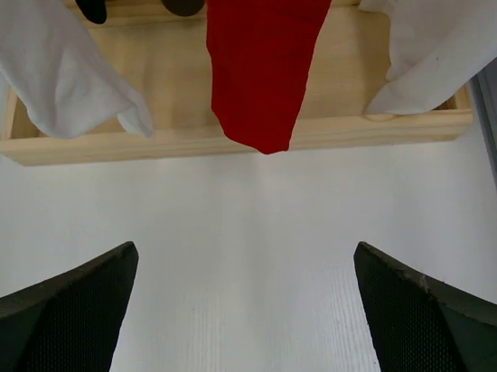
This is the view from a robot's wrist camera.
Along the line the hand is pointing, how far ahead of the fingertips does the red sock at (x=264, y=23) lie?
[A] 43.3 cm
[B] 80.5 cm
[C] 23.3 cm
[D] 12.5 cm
[D]

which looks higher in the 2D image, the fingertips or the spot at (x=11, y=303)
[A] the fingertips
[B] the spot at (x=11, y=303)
[A]

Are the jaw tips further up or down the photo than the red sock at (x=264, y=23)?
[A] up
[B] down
[B]

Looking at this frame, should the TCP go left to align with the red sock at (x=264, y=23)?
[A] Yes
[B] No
[B]

